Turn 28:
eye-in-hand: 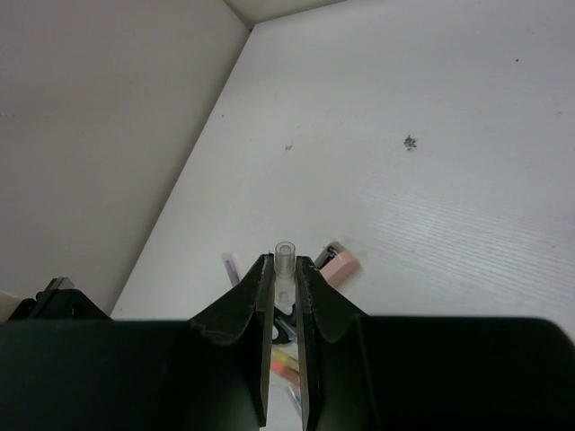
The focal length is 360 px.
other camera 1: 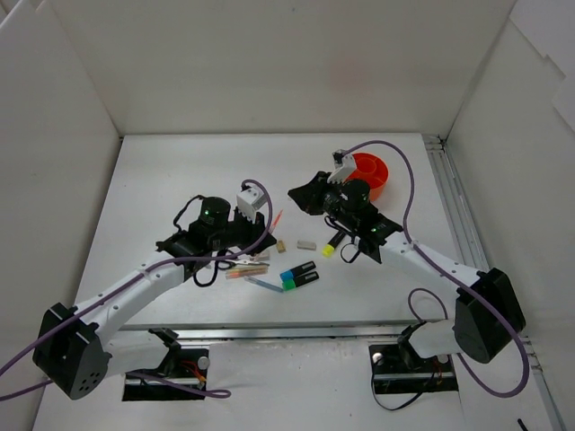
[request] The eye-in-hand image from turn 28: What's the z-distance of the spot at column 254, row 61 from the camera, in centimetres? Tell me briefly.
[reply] Estimated at 72.7 cm.
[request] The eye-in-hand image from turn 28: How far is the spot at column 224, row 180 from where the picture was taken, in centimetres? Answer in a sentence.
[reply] I'd estimate 63.2 cm.
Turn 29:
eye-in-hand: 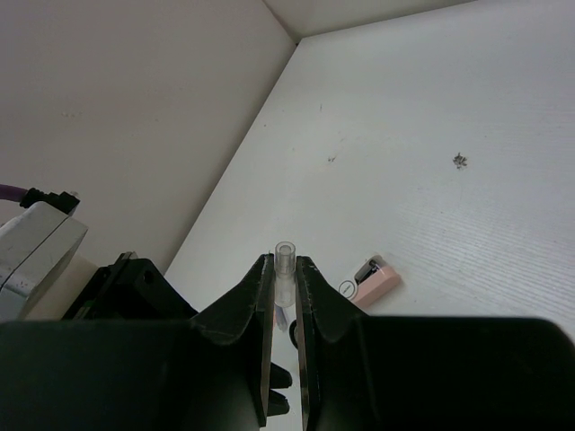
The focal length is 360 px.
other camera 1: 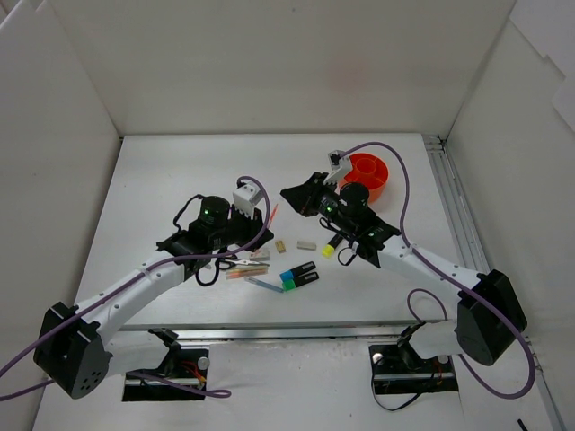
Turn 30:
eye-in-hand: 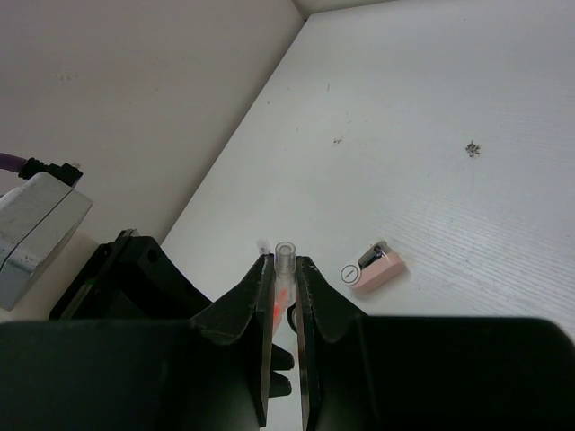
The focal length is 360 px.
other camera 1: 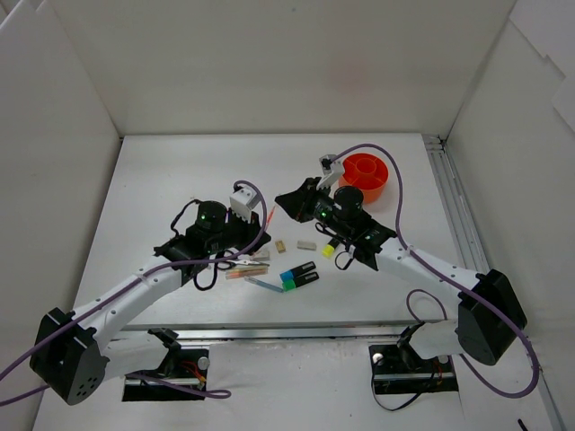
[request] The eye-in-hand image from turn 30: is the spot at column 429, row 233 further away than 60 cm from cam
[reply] nope
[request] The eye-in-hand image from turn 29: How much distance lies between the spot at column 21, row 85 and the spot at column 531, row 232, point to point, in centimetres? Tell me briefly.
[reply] Approximately 69.7 cm.
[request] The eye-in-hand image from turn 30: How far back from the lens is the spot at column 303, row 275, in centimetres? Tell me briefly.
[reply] 11.6 cm or so.
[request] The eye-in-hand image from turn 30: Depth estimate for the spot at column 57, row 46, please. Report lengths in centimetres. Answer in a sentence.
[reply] I'd say 53.2 cm.
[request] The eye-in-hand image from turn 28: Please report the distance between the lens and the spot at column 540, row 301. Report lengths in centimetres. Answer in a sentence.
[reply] It's 28.0 cm away.
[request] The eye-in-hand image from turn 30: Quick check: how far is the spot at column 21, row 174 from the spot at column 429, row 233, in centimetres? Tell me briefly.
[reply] 35.9 cm or so.
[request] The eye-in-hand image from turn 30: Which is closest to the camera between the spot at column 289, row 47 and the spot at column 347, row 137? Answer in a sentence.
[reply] The spot at column 347, row 137 is nearer.
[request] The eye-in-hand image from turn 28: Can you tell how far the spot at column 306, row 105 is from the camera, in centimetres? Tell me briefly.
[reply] Roughly 56.5 cm.
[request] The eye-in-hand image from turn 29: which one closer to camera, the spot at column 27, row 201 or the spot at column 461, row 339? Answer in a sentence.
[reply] It looks like the spot at column 461, row 339 is nearer.
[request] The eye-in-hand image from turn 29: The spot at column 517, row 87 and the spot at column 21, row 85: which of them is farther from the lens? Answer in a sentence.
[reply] The spot at column 21, row 85 is more distant.
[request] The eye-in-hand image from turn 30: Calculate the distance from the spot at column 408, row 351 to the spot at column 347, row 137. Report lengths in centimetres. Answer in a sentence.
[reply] It's about 52.2 cm.
